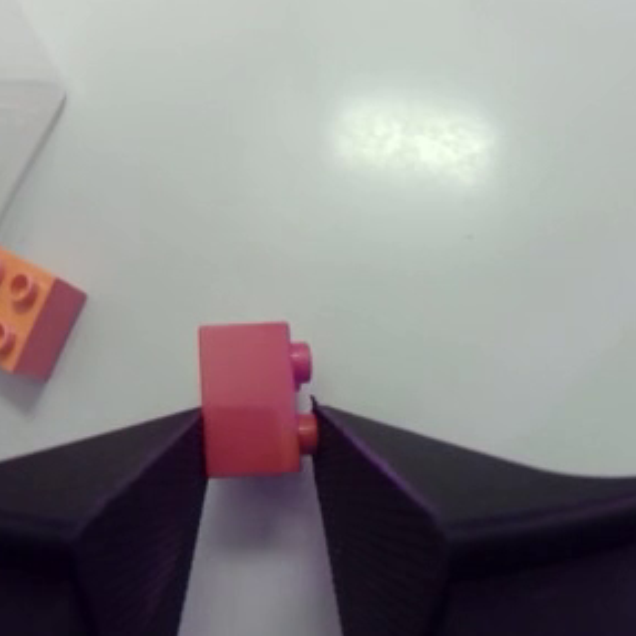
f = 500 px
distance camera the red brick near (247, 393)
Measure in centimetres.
about 9.7 cm
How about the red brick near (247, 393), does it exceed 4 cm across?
no
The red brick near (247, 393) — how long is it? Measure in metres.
about 0.030 m
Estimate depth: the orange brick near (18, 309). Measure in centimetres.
about 13.6 cm
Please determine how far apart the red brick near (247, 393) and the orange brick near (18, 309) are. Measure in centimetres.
about 8.0 cm
